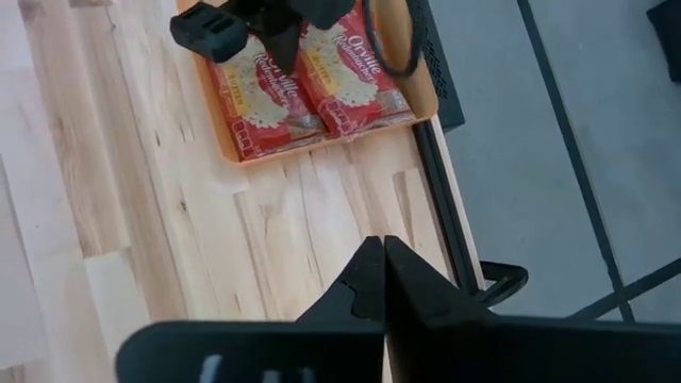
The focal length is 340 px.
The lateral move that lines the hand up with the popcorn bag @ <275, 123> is 3.2 in left.
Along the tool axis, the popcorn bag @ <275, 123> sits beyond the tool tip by 10.3 in.
